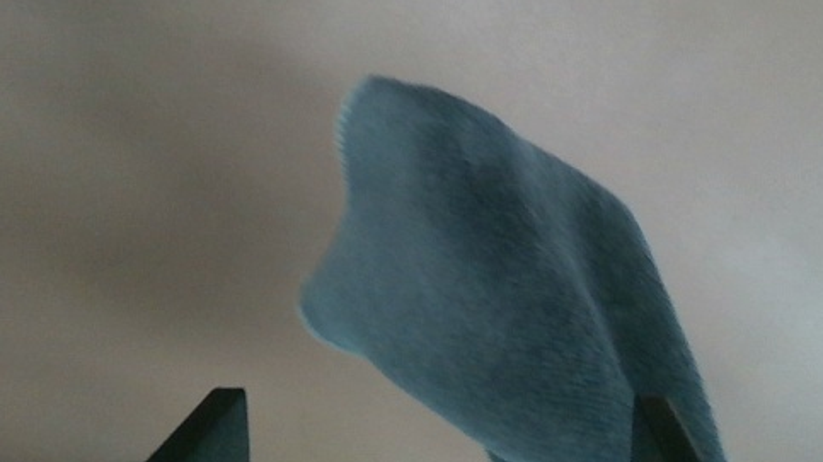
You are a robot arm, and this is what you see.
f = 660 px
(1) Current distance from fingertips to the towel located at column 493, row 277?
A) 6.5 centimeters
B) 4.3 centimeters
Solution: B
